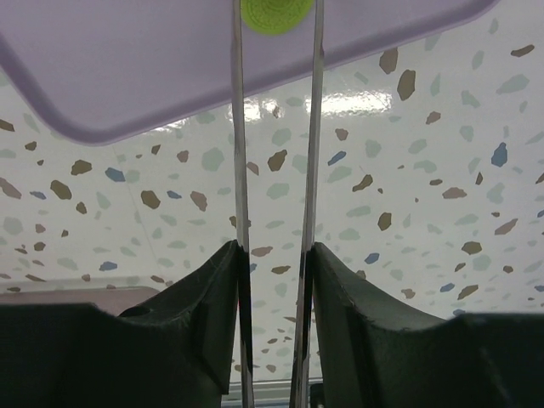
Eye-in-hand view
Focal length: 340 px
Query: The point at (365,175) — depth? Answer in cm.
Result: I'd estimate 27.0 cm.
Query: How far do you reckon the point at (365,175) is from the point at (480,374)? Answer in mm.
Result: Roughly 248 mm.
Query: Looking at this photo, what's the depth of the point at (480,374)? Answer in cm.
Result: Around 3.2 cm.
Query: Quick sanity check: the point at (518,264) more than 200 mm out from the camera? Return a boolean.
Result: True
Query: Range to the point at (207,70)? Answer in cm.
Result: 21.7 cm from the camera.
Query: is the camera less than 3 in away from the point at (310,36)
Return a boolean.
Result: False
